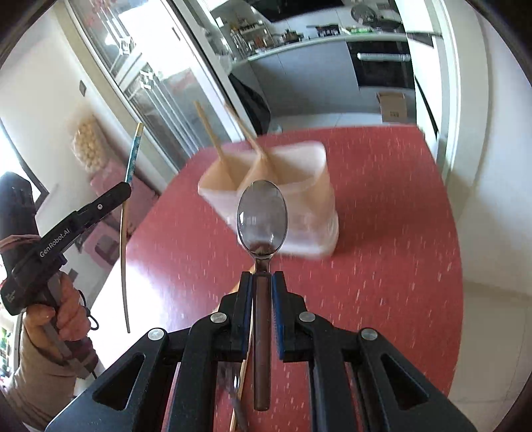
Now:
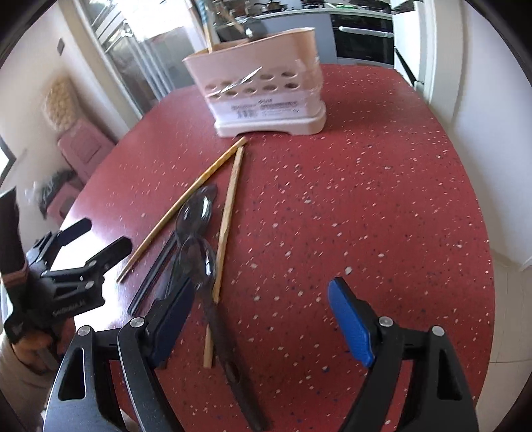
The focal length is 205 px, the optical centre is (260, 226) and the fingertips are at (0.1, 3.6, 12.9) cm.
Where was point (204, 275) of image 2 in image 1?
[231, 384]
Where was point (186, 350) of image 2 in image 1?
[219, 420]
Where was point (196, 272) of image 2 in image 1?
[226, 381]
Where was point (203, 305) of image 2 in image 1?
[231, 399]
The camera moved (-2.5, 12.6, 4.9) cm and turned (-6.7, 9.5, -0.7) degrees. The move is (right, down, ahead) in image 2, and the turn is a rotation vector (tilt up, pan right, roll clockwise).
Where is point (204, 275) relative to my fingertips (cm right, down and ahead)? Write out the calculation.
Same point in image 1: (231, 384)
Lens distortion: too large to triangulate
Depth ≈ 15.9 cm
Right of the camera ≈ -4.6 cm
Down from the camera ≈ 3.9 cm
Offset = (right, down, depth) - fingertips = (-4.6, 3.9, 15.9) - (0.1, 3.6, 12.9) = (-4.7, 0.3, 3.0) cm
Would closing now pinch that exact spot? no
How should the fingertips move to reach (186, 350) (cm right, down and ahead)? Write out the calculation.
Same point in image 1: (219, 420)
Lens distortion: too large to triangulate
Depth ≈ 13.4 cm
Right of the camera ≈ -5.9 cm
Down from the camera ≈ 9.8 cm
Offset = (right, down, depth) - fingertips = (-5.9, 9.8, 13.4) - (0.1, 3.6, 12.9) = (-6.0, 6.2, 0.5) cm
Would closing now pinch that exact spot? no
